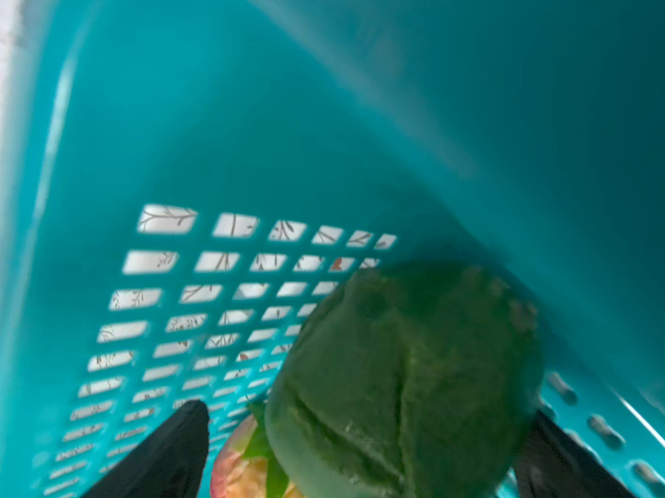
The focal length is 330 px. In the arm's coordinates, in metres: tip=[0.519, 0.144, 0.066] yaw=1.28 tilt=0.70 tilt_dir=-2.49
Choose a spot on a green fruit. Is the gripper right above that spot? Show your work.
Green fruit: at (404, 400)
Going straight down, the gripper lands at: (357, 420)
Gap right in the picture ≈ 0.020 m
Gap up in the picture ≈ 0.016 m
Picture right, in the arm's axes = (cos(yaw), sin(yaw)) = (cos(1.28), sin(1.28)) = (0.287, 0.958)
Picture up, in the arm's axes = (-sin(yaw), cos(yaw)) = (-0.958, 0.287)
Move = gap right · picture right + gap up · picture up = 0.020 · (0.287, 0.958) + 0.016 · (-0.958, 0.287) = (-0.010, 0.024) m
Goal = tip + move = (0.519, 0.144) + (-0.010, 0.024) = (0.509, 0.168) m
Distance to move = √((-0.010)² + 0.024²) = 0.026 m
Lined up (within 0.02 m)? 0.026 ≥ 0.02, so no
